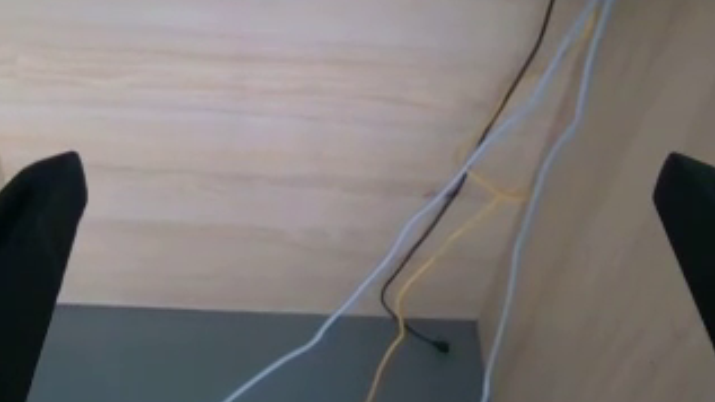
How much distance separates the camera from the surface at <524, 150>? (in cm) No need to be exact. about 99 cm
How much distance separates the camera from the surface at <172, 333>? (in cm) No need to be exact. about 119 cm
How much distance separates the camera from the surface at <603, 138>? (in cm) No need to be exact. about 83 cm
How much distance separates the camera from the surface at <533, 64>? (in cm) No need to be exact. about 89 cm
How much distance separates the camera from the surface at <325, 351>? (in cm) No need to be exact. about 119 cm
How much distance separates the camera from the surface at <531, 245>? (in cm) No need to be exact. about 102 cm
